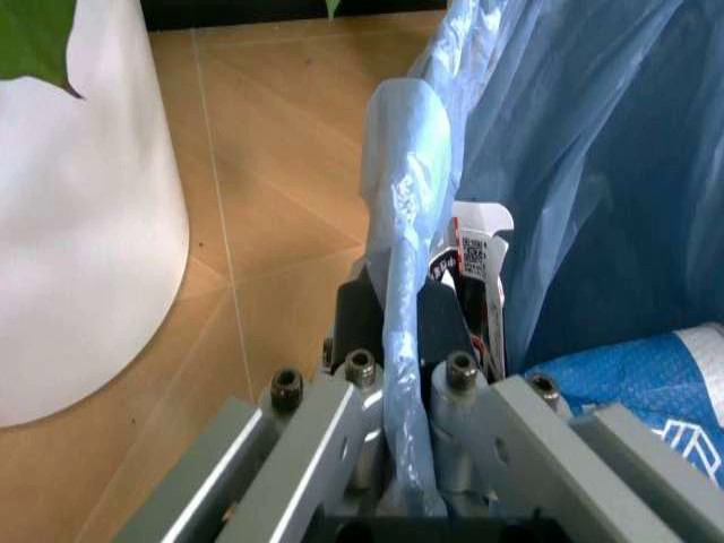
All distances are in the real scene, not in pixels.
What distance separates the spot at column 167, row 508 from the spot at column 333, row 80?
70.9 cm

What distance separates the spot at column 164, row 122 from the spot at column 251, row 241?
16.7 cm

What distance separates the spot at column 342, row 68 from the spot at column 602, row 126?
61.9 cm

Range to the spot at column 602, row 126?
17.4 cm

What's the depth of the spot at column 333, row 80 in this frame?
70.1 cm

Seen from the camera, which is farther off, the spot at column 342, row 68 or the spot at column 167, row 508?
the spot at column 342, row 68

